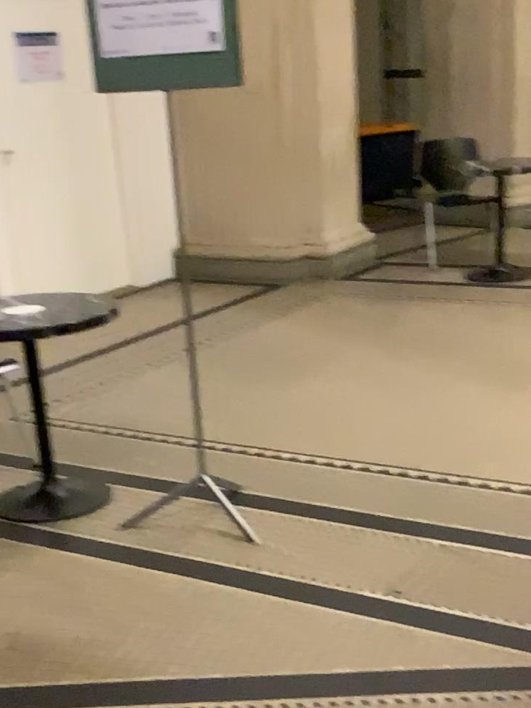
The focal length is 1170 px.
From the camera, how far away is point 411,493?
414 cm

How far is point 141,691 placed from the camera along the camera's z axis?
9.62 feet

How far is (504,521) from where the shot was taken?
3.83 meters

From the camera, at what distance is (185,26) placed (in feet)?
11.9

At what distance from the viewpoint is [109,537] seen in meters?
3.91

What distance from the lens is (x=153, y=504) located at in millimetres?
4173

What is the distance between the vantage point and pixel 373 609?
10.8ft
